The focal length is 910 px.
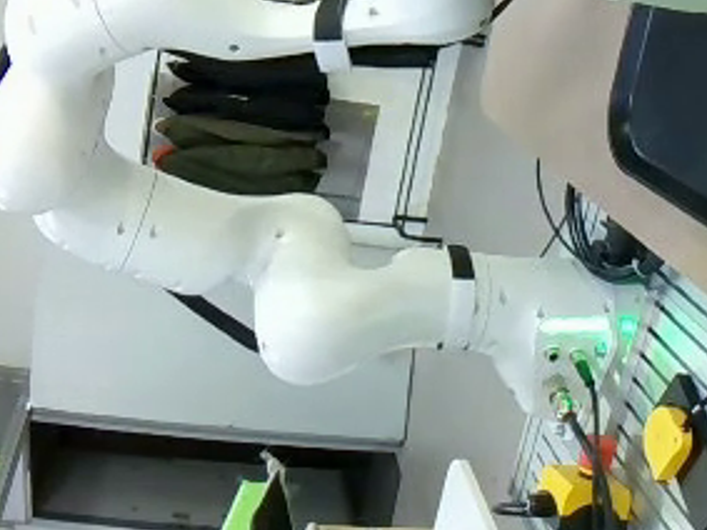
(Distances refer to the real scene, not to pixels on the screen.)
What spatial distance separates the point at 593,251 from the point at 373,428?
13.238ft

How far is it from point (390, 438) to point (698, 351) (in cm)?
419.5

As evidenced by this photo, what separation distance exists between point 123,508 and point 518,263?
467.2cm

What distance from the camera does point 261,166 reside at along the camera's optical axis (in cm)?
412.5

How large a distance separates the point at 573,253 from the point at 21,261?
422.5 cm

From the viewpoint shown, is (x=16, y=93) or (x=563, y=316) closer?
(x=16, y=93)

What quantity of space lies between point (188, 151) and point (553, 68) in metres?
3.38

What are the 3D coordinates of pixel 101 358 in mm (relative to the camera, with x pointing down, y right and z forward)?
(494, -1348, 4700)

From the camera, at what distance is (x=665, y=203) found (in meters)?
0.62

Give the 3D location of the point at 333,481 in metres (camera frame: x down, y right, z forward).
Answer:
(1.277, -0.141, 5.306)

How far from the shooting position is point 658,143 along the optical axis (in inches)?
25.17

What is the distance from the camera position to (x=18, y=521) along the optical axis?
467.6 centimetres

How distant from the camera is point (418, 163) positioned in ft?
14.42

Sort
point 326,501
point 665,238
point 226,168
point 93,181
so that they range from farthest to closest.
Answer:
point 326,501 → point 226,168 → point 93,181 → point 665,238

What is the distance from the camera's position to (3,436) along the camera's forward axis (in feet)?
15.97

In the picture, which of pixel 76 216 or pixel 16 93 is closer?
pixel 16 93

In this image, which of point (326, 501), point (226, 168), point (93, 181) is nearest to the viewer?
point (93, 181)

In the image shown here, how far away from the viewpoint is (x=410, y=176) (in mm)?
4410

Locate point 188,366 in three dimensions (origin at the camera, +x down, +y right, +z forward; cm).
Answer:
(52.9, -87.6, 473.1)

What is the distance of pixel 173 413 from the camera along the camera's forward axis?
190.64 inches

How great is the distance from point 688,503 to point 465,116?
345.1 cm

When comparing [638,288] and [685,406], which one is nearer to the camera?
[685,406]

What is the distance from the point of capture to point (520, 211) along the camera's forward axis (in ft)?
10.89
